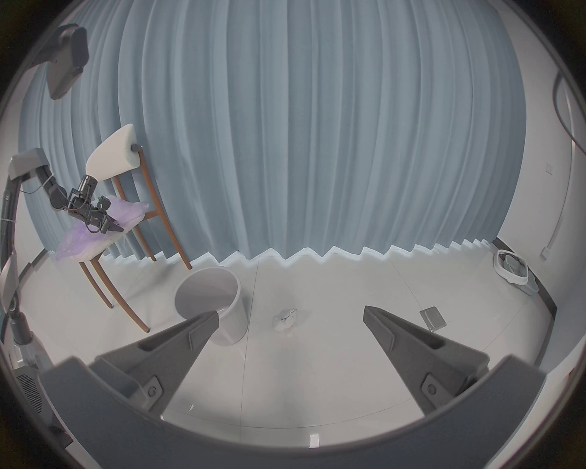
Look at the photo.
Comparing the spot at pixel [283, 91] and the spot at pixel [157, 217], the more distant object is the spot at pixel [157, 217].
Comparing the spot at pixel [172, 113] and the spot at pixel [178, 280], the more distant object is the spot at pixel [178, 280].
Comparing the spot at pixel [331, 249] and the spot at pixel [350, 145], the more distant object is the spot at pixel [331, 249].
